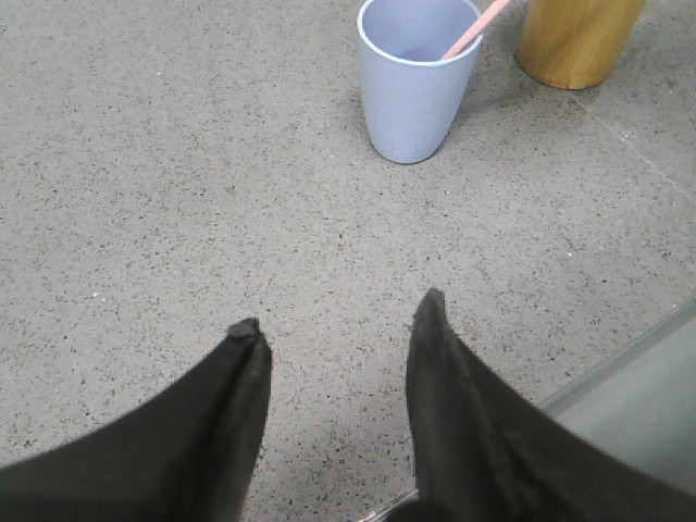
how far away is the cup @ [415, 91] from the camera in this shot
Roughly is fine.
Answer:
Roughly 329 millimeters from the viewpoint.
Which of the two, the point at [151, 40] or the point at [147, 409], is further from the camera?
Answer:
That would be the point at [151, 40].
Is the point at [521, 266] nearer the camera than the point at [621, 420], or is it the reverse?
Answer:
The point at [621, 420], by the look of it.
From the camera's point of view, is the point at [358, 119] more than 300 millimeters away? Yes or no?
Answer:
yes
